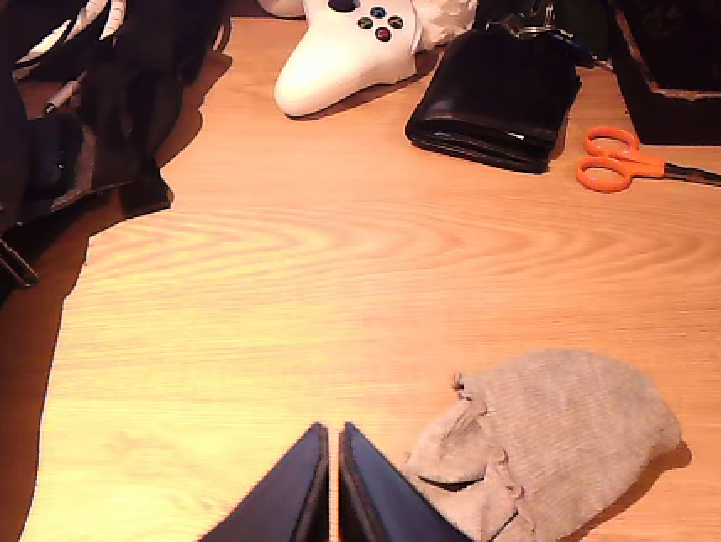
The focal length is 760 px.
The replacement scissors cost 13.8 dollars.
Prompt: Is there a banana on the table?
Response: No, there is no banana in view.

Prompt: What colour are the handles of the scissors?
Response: The scissors' handles are orange.

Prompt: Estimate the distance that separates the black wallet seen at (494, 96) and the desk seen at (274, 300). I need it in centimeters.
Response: Around 19.0 centimeters

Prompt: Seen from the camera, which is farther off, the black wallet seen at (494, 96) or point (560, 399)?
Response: The black wallet seen at (494, 96)

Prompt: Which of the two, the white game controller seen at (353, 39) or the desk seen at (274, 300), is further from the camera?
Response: The white game controller

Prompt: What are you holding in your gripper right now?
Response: Nothing

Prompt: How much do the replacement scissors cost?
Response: 13.8 dollars

